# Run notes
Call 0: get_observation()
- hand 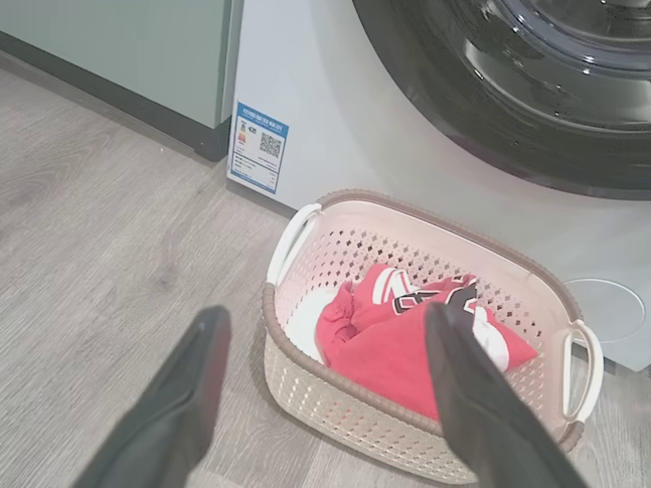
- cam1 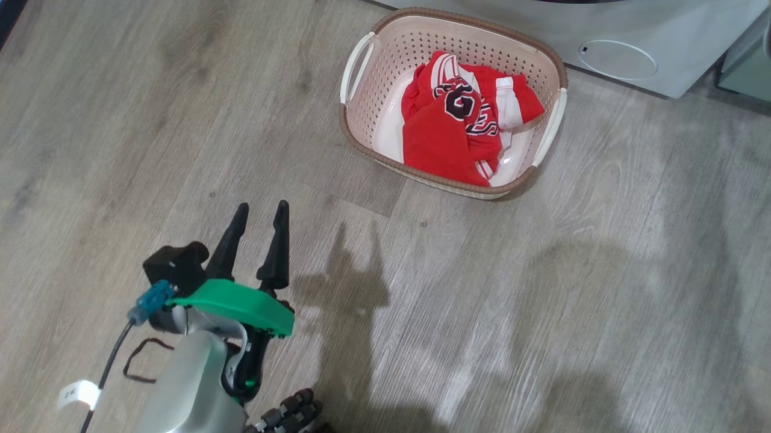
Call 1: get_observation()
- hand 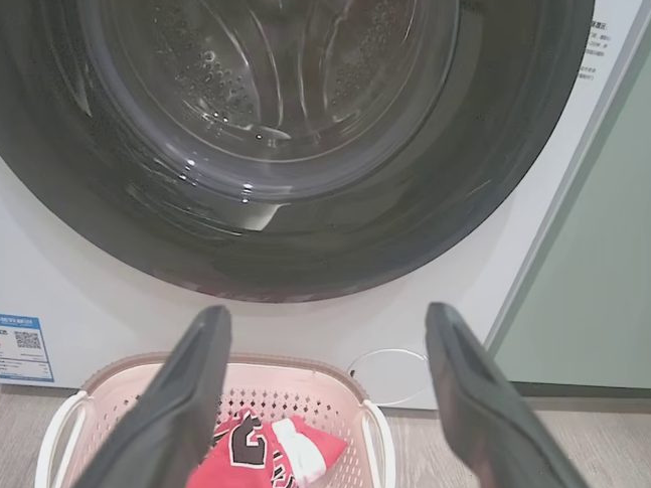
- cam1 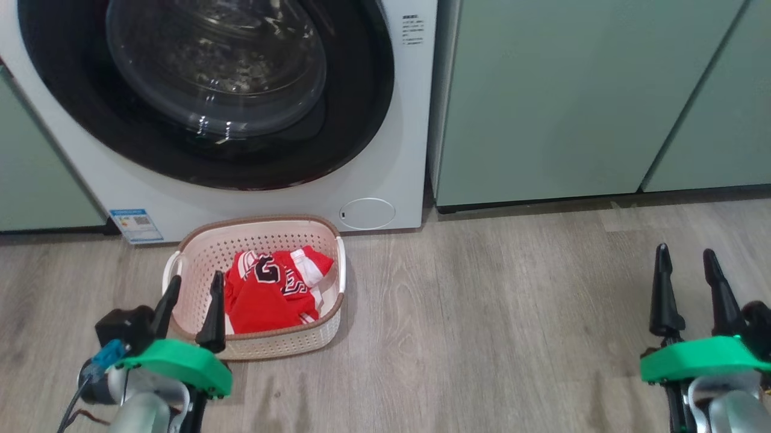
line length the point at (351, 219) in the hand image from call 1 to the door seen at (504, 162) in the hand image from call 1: 5.8 inches
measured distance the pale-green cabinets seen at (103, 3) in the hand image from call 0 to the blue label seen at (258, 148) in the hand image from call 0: 9.6 inches
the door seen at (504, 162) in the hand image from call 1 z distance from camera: 17.4 inches
